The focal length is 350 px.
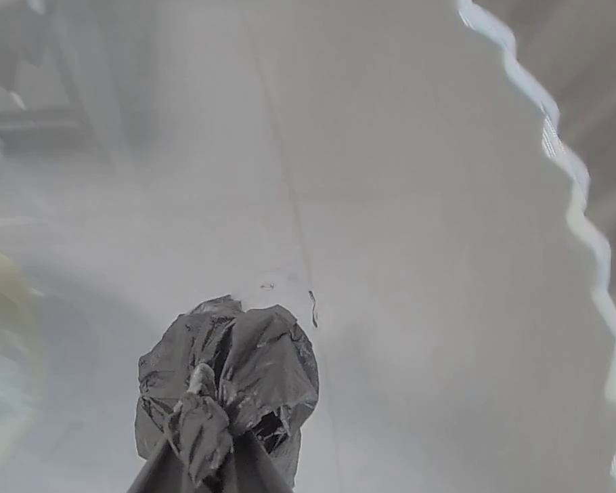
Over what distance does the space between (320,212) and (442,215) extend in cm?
22.7

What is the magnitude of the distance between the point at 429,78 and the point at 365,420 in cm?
66.8

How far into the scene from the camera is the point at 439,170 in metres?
0.64

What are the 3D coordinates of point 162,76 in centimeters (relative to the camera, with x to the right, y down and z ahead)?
(-23.4, -29.4, 52.3)

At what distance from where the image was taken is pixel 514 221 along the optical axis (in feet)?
2.21

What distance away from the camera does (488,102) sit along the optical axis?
30.29 inches

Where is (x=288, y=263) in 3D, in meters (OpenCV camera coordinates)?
(-0.027, 0.023, 0.496)

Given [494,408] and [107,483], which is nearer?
[107,483]

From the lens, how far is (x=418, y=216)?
59.3cm

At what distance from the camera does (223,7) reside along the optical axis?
24.30 inches

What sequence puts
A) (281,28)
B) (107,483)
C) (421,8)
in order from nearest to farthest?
(107,483) → (281,28) → (421,8)

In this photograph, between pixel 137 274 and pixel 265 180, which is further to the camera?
pixel 265 180

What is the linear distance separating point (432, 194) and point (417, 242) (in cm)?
10.1

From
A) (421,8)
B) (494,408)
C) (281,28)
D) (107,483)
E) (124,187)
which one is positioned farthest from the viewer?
(421,8)

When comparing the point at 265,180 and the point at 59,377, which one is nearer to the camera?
the point at 59,377

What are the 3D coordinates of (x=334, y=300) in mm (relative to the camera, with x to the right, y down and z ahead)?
(38, 75, 503)

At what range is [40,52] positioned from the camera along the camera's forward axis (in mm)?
462

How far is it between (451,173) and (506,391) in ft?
1.27

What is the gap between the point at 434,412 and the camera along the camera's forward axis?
19.96 inches

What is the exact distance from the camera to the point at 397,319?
52.7cm

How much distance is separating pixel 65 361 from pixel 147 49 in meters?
0.54

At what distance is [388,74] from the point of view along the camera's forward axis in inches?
27.00

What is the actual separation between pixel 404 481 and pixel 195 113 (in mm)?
641
